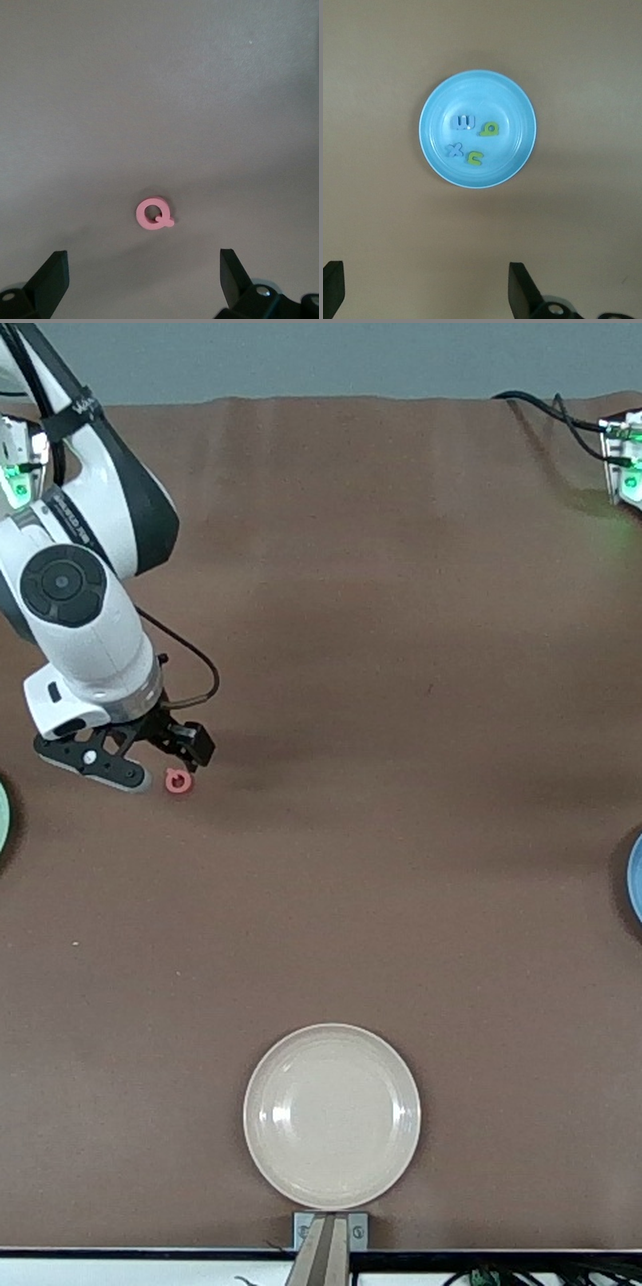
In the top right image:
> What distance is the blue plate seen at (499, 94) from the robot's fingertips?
approx. 15.4 in
